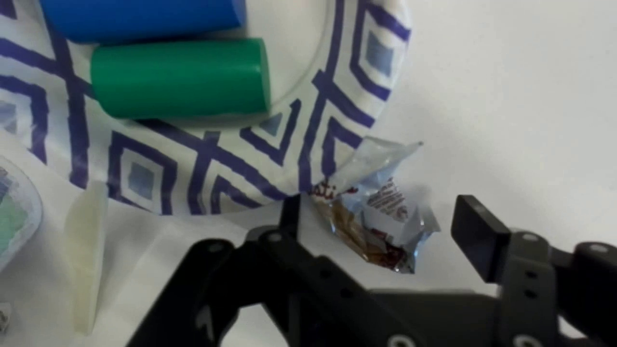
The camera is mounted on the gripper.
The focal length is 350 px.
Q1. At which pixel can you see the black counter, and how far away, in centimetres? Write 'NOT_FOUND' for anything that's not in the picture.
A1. NOT_FOUND

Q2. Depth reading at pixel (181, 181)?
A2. 14.3 cm

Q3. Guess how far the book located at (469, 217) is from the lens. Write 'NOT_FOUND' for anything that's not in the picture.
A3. NOT_FOUND

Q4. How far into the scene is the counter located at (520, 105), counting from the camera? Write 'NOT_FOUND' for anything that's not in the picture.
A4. 16.5 cm

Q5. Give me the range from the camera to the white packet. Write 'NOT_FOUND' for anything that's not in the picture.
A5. 16.7 cm

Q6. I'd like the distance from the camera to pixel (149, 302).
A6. 21.9 cm

